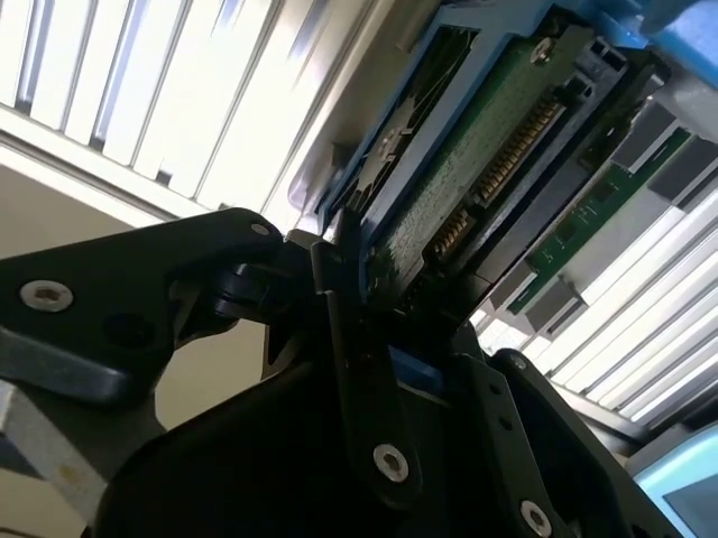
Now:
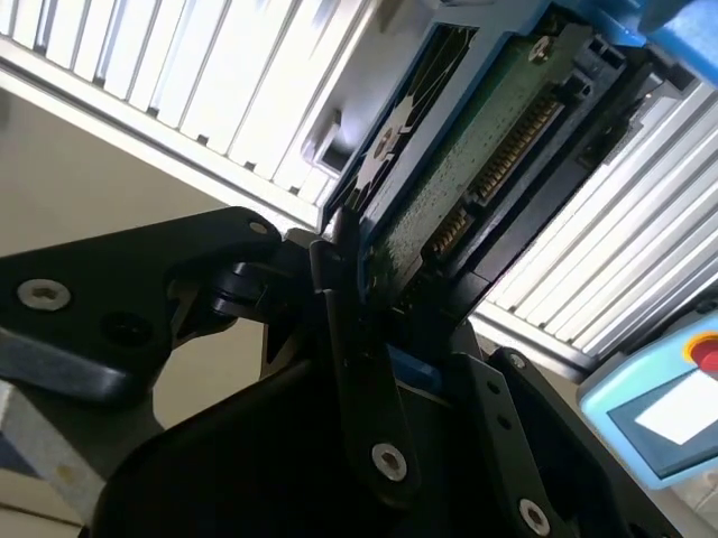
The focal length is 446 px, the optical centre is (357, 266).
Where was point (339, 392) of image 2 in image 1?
on the gripper
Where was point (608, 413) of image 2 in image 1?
[664, 496]
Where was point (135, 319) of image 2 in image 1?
on the gripper
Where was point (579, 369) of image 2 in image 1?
[627, 439]
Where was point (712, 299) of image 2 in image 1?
out of view
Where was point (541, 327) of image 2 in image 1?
[582, 394]
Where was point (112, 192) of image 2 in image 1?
hidden
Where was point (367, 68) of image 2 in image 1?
[373, 91]
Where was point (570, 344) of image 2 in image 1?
[616, 412]
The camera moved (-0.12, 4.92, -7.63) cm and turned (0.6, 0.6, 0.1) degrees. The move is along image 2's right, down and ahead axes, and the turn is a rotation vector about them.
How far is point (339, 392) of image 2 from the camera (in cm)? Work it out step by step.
Same point in image 1: it moves with the camera, so can't triangulate
Depth ≈ 7.6 cm
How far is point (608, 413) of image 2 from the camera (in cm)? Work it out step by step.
Same point in image 1: (664, 496)
Lens distortion: small
Without the rotation = (664, 496) rotated by (-0.6, -0.6, -0.1) degrees = (659, 500)
Shift in y = 500 - 413 = 87 px
Pixels from centre = 500 - 266 = 234 px
Depth = (focal length * move down - pixels from centre * move ahead) / shift = (446 * 4.92 - 234 * (-7.63)) / 87 = (2194.32 - (-1785.42)) / 87 = 3979.74 / 87 = 45.7 cm
